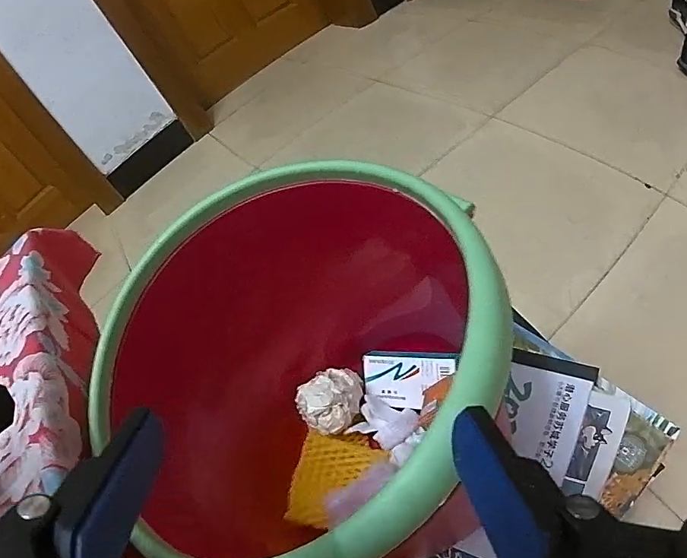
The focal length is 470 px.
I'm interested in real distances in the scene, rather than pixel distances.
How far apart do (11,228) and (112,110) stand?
722 millimetres

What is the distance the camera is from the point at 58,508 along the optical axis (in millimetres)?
67

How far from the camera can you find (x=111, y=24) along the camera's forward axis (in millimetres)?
1296

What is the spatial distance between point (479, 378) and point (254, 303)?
8.98 inches

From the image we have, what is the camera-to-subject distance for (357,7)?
5.848ft

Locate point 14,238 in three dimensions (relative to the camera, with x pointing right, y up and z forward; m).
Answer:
(-1.409, 0.187, 1.643)

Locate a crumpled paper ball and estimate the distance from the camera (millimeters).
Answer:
(326,400), 392 millimeters

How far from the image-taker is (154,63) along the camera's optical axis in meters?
1.463

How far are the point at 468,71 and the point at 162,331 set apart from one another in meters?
1.295

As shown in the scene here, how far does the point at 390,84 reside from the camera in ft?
4.624

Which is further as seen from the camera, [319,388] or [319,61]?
[319,61]

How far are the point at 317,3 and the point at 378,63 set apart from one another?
0.677 metres

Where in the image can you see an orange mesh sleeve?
(330, 470)

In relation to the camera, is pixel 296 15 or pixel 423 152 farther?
pixel 296 15

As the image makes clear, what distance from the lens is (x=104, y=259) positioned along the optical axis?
1431 millimetres

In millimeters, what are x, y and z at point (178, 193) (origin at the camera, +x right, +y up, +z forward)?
(-552, 292, 1493)

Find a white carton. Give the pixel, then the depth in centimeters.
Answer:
(407, 370), 41.2 centimeters

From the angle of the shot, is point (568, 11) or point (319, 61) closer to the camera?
point (568, 11)

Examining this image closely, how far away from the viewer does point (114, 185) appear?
1602 mm

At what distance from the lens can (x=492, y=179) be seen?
0.981 m

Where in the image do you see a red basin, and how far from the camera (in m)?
(227, 309), 0.341 m
